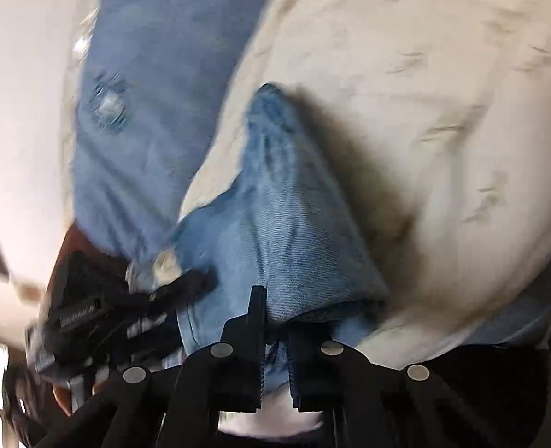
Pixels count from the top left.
<question>State how much farther from the camera the surface at (164, 1) is than the surface at (252, 406). [m] Tell me briefly.</question>
<answer>Around 0.316 meters deeper.</answer>
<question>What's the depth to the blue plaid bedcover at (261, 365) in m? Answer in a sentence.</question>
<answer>I can't answer that: there isn't a blue plaid bedcover in the photo.</answer>
<question>The surface at (304, 101) — depth in m? Answer in a sentence.</question>
<answer>I'd say 0.188 meters.</answer>
<question>Tell me how far it is between the cream cover at (450, 88) and the surface at (82, 14). [m] Tell me briefly.</question>
<answer>Roughly 0.980 meters in a straight line.</answer>
